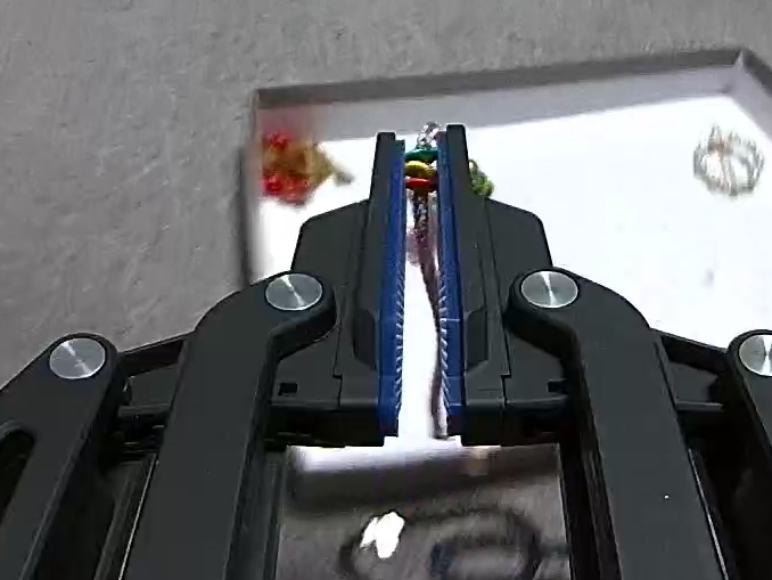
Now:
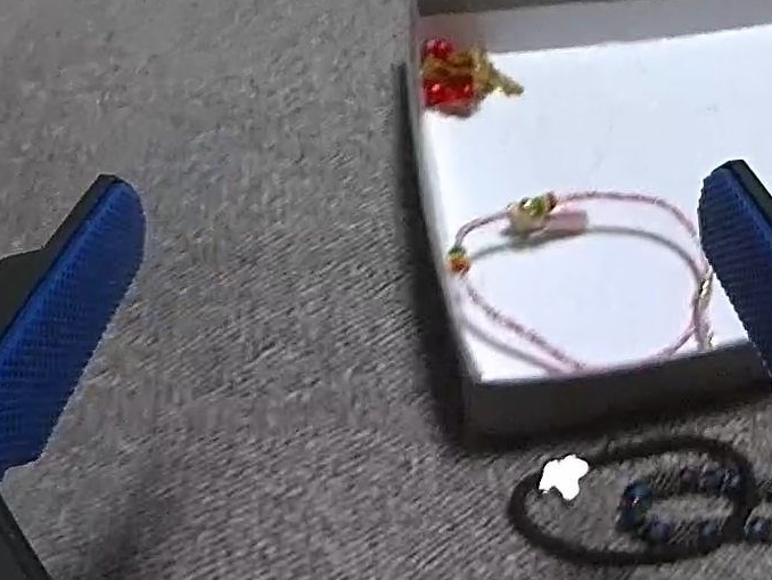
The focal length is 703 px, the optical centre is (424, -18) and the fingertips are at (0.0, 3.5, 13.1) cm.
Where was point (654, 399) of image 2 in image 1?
[458, 473]
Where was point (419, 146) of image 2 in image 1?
[254, 238]
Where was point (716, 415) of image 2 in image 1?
[512, 487]
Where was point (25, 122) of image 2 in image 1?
out of view
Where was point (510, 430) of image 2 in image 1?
[339, 493]
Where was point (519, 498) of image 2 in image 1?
[346, 550]
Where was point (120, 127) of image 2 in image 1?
out of view
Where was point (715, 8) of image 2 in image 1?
[542, 97]
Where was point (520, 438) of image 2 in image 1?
[348, 499]
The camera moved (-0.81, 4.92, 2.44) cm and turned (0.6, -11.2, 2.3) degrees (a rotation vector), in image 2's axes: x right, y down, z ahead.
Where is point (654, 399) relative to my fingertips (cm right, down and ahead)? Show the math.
Match in image 1: (458, 473)
Lens distortion: too large to triangulate
Depth: about 15.5 cm
Right of the camera: about 6.1 cm
Down from the camera: about 11.0 cm
Offset = (right, down, depth) - fingertips = (6.1, 11.0, 15.5) - (0.0, 3.5, 13.1) = (6.1, 7.5, 2.4) cm
Between the fingers? no
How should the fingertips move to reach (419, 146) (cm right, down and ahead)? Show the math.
Match in image 1: (254, 238)
Lens distortion: too large to triangulate
Depth: about 22.8 cm
Right of the camera = (x - centre x) * depth / focal length = (419 - 424) * 22.8 / 703 = -0.2 cm
Down from the camera = (y - centre y) * depth / focal length = (146 - (-18)) * 22.8 / 703 = 5.3 cm
Offset = (right, down, depth) - fingertips = (-0.2, 5.3, 22.8) - (0.0, 3.5, 13.1) = (-0.2, 1.8, 9.7) cm
Between the fingers? no
